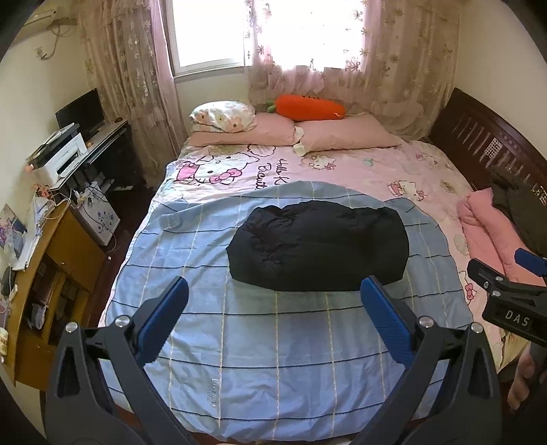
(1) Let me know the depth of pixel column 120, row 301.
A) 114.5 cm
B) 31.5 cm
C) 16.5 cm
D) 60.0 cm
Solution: D
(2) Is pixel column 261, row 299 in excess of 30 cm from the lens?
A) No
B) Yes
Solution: B
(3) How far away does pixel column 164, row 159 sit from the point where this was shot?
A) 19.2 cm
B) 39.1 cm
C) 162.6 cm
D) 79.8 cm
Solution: C
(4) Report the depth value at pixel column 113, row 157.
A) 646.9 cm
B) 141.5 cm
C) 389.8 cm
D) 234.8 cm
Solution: B
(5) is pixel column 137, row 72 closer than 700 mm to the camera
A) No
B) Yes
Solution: A
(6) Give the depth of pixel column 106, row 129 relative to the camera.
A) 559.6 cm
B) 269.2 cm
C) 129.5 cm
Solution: C
